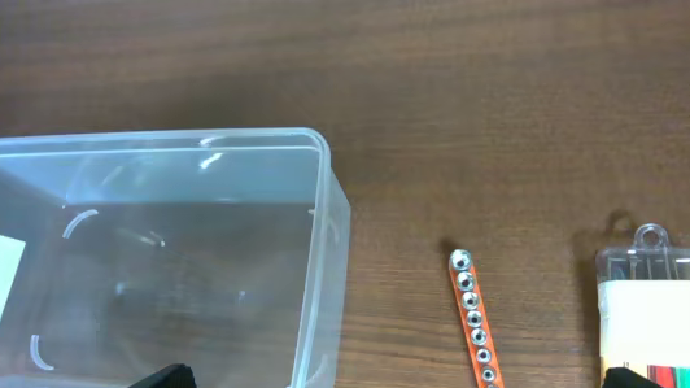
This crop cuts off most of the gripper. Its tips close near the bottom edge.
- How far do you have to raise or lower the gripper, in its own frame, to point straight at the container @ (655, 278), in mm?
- Move the gripper 69mm down.
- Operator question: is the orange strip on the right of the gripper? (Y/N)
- Y
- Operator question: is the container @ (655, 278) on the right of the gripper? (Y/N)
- Y
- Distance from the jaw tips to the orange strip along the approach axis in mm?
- 166mm or so.
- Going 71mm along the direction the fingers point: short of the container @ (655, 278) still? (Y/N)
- Y
